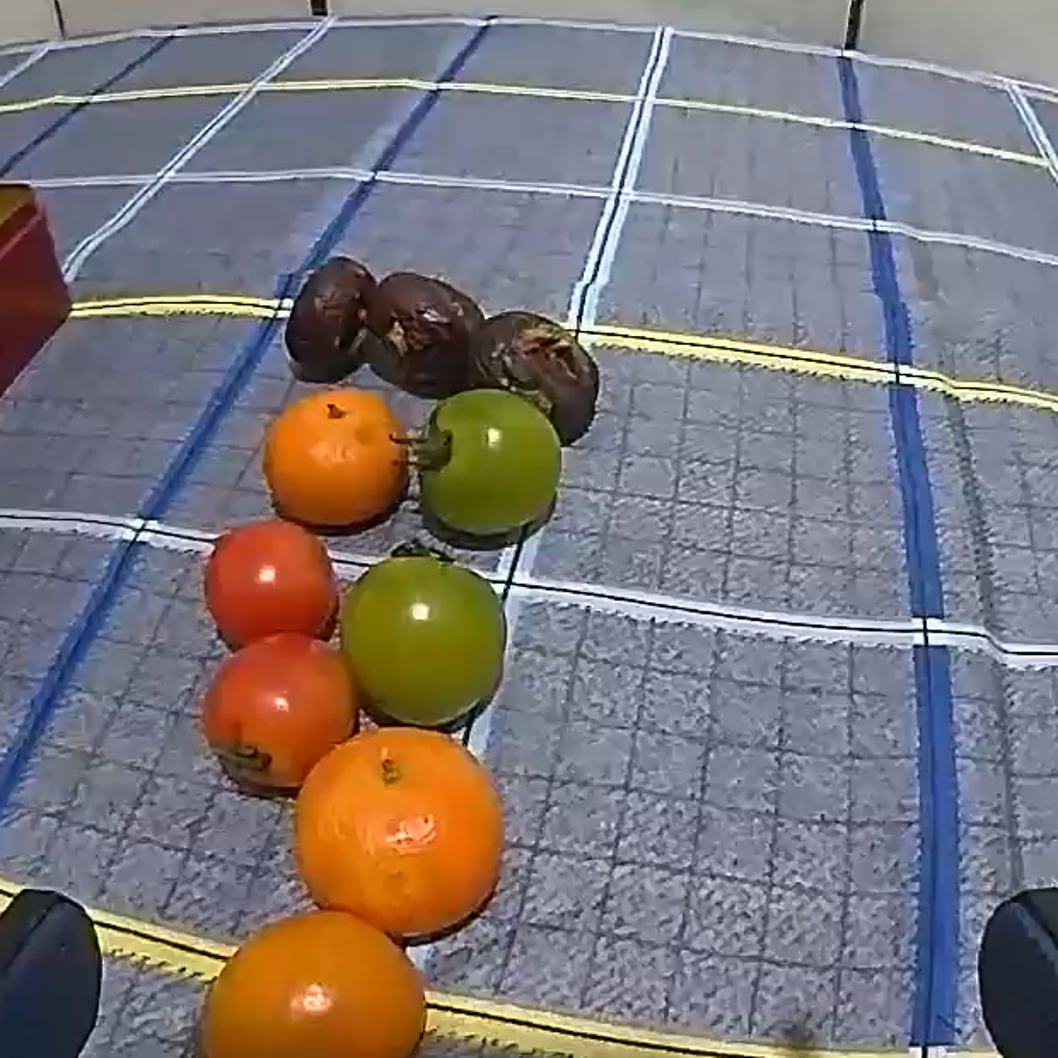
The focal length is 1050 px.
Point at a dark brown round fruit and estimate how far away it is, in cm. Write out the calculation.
Location: (418, 325)
Endpoints: (412, 391), (431, 277)
Size in pixels = sqrt((431 - 412)^2 + (391 - 277)^2) = 116 px
Physical size ≈ 3.5 cm
Depth = focal length * physical size / size in pixels = 1050 * 3.5 / 116 = 31.7 cm
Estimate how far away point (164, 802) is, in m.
0.22
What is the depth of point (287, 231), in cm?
38.6
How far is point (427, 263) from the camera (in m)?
0.36
